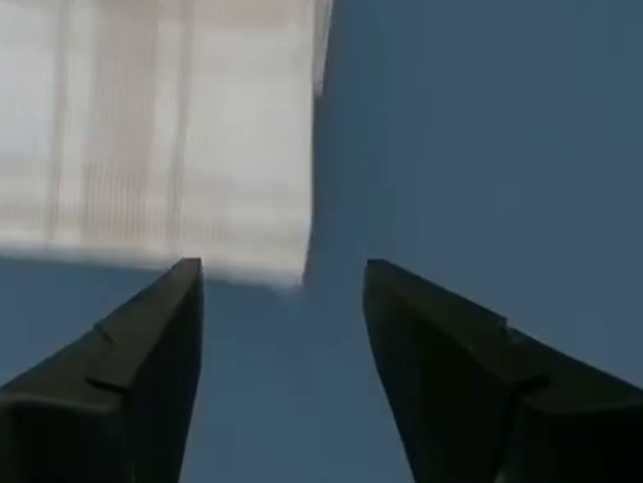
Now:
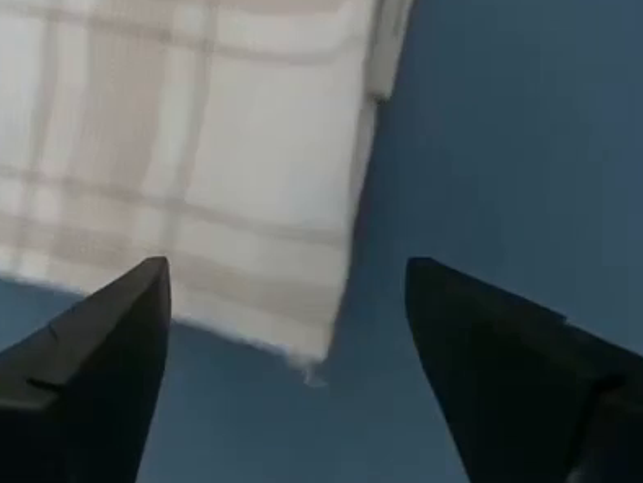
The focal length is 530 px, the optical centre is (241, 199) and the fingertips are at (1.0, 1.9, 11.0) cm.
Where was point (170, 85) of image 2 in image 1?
[160, 92]
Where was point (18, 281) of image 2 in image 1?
[52, 257]
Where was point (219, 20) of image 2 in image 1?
[194, 41]
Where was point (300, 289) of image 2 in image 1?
[276, 236]
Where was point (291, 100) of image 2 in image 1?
[256, 97]
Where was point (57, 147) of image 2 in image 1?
[74, 149]
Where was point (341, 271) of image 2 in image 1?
[305, 216]
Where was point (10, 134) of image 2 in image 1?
[33, 141]
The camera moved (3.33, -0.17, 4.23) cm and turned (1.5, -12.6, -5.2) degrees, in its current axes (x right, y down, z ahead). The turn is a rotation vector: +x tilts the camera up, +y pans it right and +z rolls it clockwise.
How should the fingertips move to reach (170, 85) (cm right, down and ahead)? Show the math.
In image 1: (160, 92)
Lens distortion: small
Without the rotation = (160, 92) rotated by (-1.5, 12.6, 5.2) degrees = (286, 106)
Disparity in x = 286 - 170 = 116 px
Pixels from centre = 286 - 241 = 45 px
Depth = (focal length × move right - pixels from centre × move ahead) / disparity = (530 × 3.33 - 45 × 4.23) / 116 = (1764.9 - 190.35) / 116 = 1574.55 / 116 = 13.6 cm
Right of the camera = (x - centre x) × depth / focal length = (170 - 241) × 13.6 / 530 = -1.8 cm
Down from the camera = (y - centre y) × depth / focal length = (85 - 199) × 13.6 / 530 = -2.9 cm
Offset = (right, down, depth) - fingertips = (-1.8, -2.9, 13.6) - (1.0, 1.9, 11.0) = (-2.8, -4.8, 2.6) cm
If I closed now, would that point be between the fingertips? no
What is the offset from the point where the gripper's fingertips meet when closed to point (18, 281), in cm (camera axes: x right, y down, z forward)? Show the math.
In image 1: (52, 257)
Lens distortion: small
Without the rotation = (52, 257) rotated by (-1.5, 12.6, 5.2) degrees = (170, 256)
Disparity in x = 170 - 18 = 152 px
Pixels from centre = 170 - 241 = -71 px
Depth = (focal length × move right - pixels from centre × move ahead) / disparity = (530 × 3.33 - (-71) × 4.23) / 152 = (1764.9 - (-300.33)) / 152 = 2065.23 / 152 = 13.6 cm
Right of the camera = (x - centre x) × depth / focal length = (18 - 241) × 13.6 / 530 = -5.7 cm
Down from the camera = (y - centre y) × depth / focal length = (281 - 199) × 13.6 / 530 = 2.1 cm
Offset = (right, down, depth) - fingertips = (-5.7, 2.1, 13.6) - (1.0, 1.9, 11.0) = (-6.7, 0.2, 2.6) cm
If I closed now, would that point be between the fingertips? no
